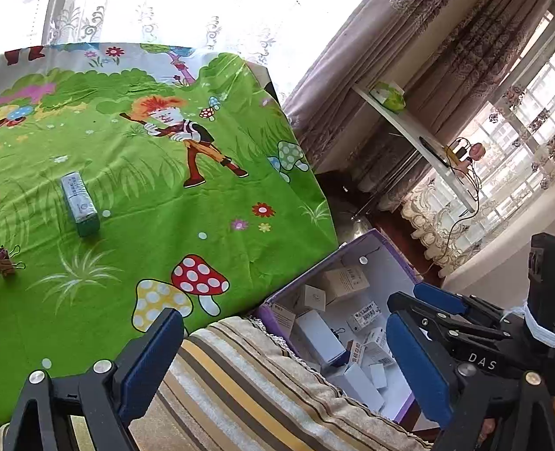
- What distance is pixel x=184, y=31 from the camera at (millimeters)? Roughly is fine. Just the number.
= 560
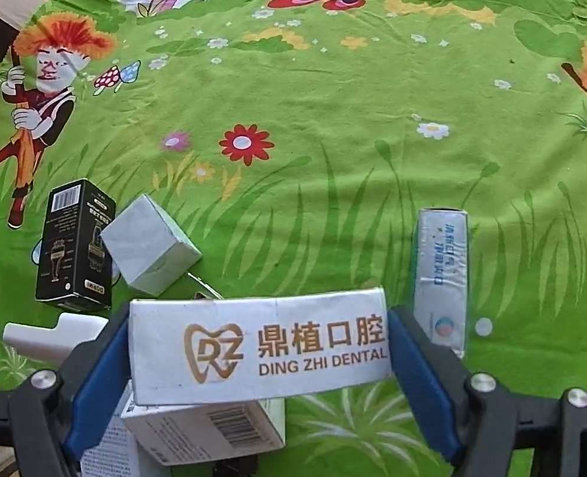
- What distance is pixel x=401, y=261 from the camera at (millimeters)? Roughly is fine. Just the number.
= 194
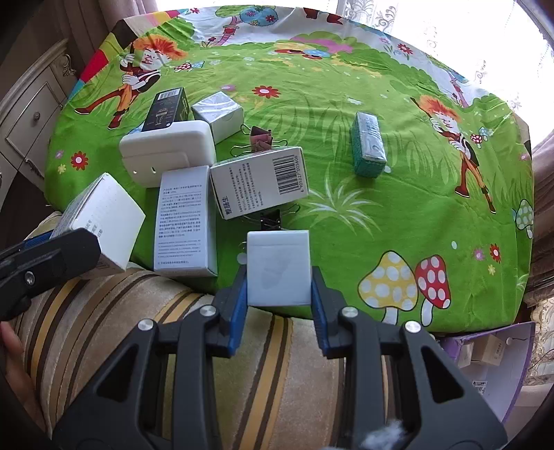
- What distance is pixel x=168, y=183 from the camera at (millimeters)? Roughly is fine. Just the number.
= 154
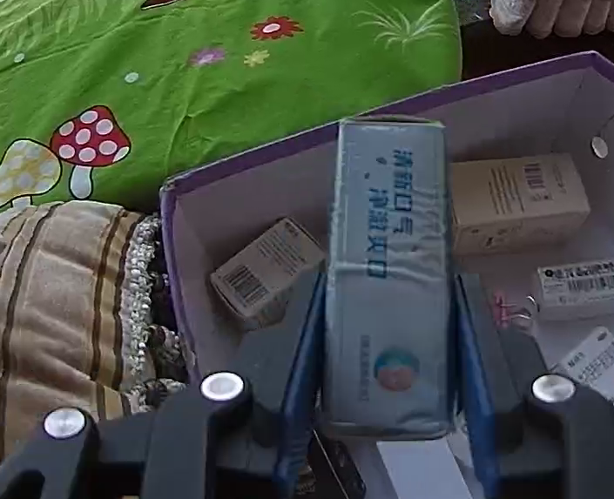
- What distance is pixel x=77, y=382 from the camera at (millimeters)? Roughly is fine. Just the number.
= 180
